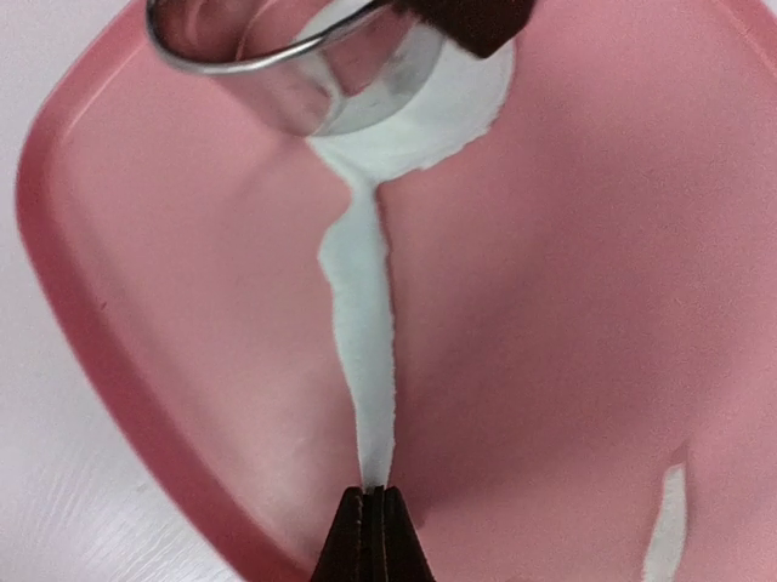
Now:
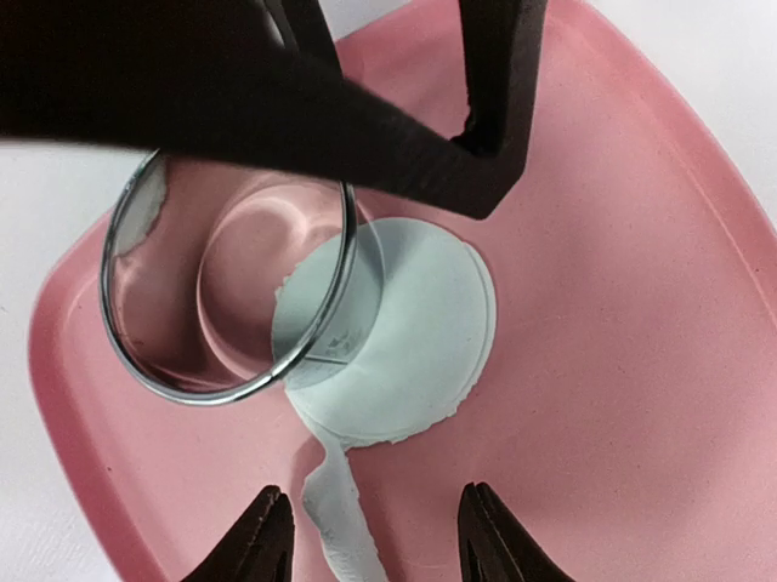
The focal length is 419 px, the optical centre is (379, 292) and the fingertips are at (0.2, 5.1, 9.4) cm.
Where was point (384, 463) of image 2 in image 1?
[411, 195]
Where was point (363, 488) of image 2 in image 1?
[386, 225]
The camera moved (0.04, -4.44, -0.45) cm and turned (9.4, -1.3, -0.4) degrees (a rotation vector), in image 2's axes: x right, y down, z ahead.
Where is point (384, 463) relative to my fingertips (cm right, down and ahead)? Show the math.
In image 1: (411, 195)
Lens distortion: small
Corrected for the turn = (411, 195) rotated by (-9.4, 1.3, 0.4) degrees = (420, 266)
Parallax in y = 266 - 463 = -197 px
Pixels from centre = 266 - 292 = -26 px
Depth = (focal length · move down - pixels from centre · move ahead) / parallax = (419 · (-4.44) - (-26) · (-0.45)) / (-197) = (-1860.36 - 11.7) / (-197) = -1872.06 / (-197) = 9.5 cm
Right of the camera ≈ 0.1 cm
Down from the camera ≈ 4.1 cm
Offset = (right, down, depth) - fingertips = (0.1, 4.1, 9.5) - (0.2, 5.1, 9.4) = (-0.1, -1.0, 0.1) cm
Between the fingers? maybe
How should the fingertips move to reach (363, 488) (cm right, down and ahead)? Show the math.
In image 1: (386, 225)
Lens distortion: too large to triangulate
Depth by eye ≈ 9.9 cm
Right of the camera ≈ -0.4 cm
Down from the camera ≈ 5.0 cm
Offset = (right, down, depth) - fingertips = (-0.4, 5.0, 9.9) - (0.2, 5.1, 9.4) = (-0.6, -0.1, 0.5) cm
Between the fingers? maybe
